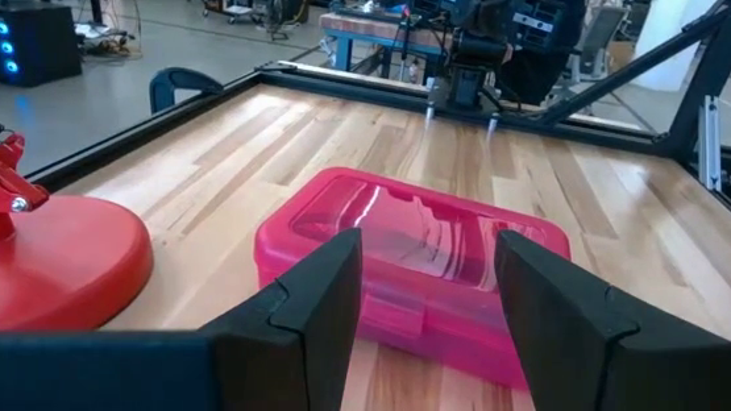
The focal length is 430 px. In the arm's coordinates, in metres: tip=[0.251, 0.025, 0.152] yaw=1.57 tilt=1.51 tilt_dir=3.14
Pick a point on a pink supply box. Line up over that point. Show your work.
Pink supply box: pixel (433, 316)
Where the gripper would land: below the picture
Offset right in the picture ≈ 0.026 m
Offset up in the picture ≈ 0.106 m
Picture right, in the arm's axes = (cos(yaw), sin(yaw)) = (cos(1.57), sin(1.57)) = (0.001, 1.000)
Picture up, in the arm's axes = (-sin(yaw), cos(yaw)) = (-1.000, 0.001)
Move = offset right × picture right + offset up × picture up = 0.026 × (0.001, 1.000) + 0.106 × (-1.000, 0.001) = (-0.106, 0.026) m
New position = tip + move = (0.251, 0.025) + (-0.106, 0.026) = (0.145, 0.051) m
Length of the move = √((-0.106)² + 0.026²) = 0.109 m
Lined up before moving (within 0.02 m)? 0.109 ≥ 0.02, so no
